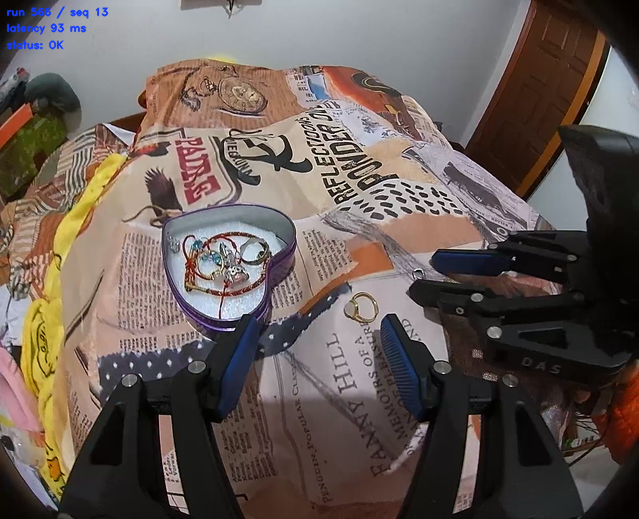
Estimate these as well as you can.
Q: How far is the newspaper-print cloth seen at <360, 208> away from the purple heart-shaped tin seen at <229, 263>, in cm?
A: About 12 centimeters.
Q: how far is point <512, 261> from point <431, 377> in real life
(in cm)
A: About 11 centimeters.
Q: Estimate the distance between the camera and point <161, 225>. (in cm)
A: About 19 centimeters.
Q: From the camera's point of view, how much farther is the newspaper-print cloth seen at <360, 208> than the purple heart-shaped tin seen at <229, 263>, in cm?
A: About 5 centimeters.
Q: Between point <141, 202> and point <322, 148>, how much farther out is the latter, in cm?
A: About 11 centimeters.
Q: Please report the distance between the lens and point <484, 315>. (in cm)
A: About 10 centimeters.
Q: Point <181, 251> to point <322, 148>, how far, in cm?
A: About 22 centimeters.
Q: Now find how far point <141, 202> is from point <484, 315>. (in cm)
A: About 28 centimeters.
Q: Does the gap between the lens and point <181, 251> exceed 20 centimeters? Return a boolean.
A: False
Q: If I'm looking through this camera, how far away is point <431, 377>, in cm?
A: About 7 centimeters.
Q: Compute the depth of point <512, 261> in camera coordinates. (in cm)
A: About 13 centimeters.
